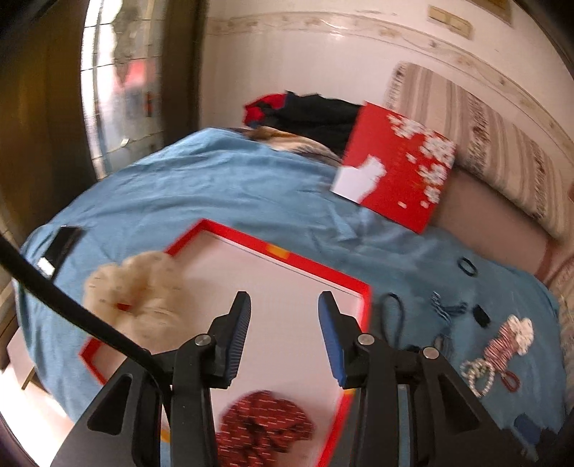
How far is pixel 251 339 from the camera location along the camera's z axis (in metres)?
0.218

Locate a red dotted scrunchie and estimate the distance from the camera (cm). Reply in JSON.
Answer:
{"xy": [266, 428], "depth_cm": 13.0}

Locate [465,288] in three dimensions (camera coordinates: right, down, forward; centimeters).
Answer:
(35.4, 9.4, 32.0)

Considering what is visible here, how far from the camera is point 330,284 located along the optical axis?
29.0cm

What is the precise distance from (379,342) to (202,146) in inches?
24.52

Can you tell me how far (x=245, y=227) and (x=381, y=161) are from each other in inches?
12.57

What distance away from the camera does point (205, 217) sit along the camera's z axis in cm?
35.8

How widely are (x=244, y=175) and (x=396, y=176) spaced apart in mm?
345

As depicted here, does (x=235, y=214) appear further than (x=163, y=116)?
No

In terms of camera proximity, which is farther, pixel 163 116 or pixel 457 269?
pixel 163 116

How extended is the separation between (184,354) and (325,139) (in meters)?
0.645

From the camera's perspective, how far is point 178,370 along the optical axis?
0.191 feet

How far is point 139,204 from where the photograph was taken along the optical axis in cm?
35.0

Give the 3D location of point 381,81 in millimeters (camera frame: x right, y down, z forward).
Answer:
(339, -563, 577)

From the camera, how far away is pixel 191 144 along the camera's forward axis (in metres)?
0.558

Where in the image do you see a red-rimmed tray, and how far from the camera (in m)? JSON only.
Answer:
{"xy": [287, 253], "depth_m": 0.292}

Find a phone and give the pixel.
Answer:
[59,248]

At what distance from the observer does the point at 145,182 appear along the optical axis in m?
0.420

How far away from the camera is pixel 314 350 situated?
220mm

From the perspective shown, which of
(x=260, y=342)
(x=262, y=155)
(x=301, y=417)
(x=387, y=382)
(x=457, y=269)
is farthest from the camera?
(x=262, y=155)

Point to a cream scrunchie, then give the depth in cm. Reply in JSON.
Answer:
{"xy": [144, 298], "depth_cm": 19.4}
